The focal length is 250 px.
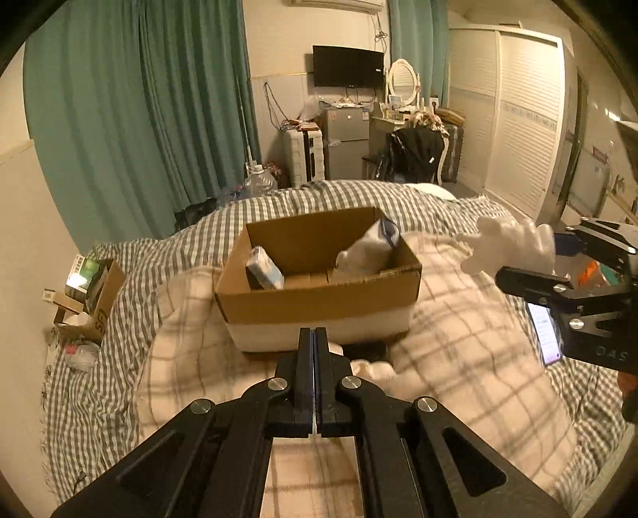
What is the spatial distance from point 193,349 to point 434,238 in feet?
1.543

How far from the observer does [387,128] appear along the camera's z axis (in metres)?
1.896

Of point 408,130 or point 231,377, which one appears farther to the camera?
point 408,130

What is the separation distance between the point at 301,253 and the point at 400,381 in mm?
259

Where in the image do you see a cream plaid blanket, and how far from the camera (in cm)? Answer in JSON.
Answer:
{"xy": [459, 359], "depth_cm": 23.0}

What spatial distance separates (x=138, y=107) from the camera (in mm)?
1239

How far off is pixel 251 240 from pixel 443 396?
35.5 cm

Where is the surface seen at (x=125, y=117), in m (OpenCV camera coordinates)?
(-1.239, -1.042, 1.043)

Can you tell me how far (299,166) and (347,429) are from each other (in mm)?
2047

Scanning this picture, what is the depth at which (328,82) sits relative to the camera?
1.774m

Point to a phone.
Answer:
(544, 335)

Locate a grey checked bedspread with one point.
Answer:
(100, 379)

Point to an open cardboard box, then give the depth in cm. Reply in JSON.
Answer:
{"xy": [319, 303], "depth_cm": 24.7}

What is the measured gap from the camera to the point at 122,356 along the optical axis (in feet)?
1.185

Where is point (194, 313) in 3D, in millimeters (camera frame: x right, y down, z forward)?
(-187, 66, 363)

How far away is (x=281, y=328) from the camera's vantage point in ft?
0.863

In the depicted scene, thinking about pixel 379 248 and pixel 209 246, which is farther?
pixel 209 246

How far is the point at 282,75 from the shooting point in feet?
5.494

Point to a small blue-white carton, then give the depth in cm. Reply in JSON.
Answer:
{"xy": [264, 274], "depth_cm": 36.0}

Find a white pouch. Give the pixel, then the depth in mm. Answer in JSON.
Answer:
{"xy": [371, 246], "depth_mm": 289}

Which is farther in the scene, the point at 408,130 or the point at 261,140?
the point at 261,140

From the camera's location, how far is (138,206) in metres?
1.272

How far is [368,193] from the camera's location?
1.723ft
